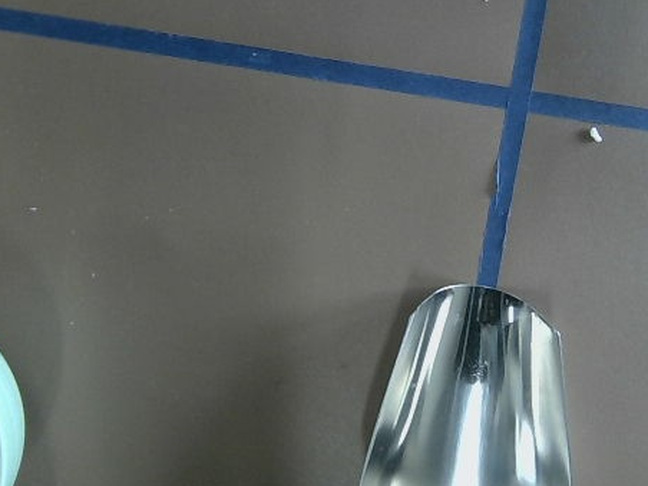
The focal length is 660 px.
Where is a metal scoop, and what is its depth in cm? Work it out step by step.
Pixel: (468, 463)
Edges: (369, 445), (568, 445)
Apparent size = 568 - 369 = 199 px
Actual size ≈ 9.4 cm
Distance from the camera = focal length · actual size / apparent size = 660 · 9.4 / 199 = 31.2 cm
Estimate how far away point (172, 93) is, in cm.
30.0
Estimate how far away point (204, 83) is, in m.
0.300
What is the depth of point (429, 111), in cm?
30.6
